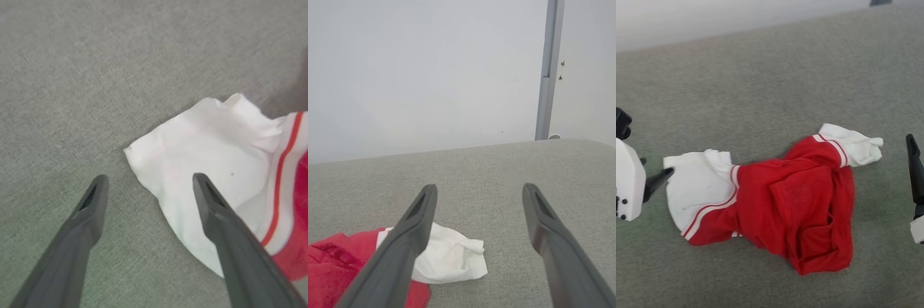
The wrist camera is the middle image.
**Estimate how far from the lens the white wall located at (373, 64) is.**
Roughly 0.516 m.

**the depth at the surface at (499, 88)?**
Roughly 0.563 m.

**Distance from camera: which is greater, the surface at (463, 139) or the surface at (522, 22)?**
The surface at (463, 139).

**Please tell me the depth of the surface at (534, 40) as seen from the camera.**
Roughly 0.505 m.

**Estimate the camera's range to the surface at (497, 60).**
Roughly 0.526 m.

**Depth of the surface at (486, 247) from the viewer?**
Roughly 0.244 m.

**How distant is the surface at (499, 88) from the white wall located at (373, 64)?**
Roughly 0.315 m.

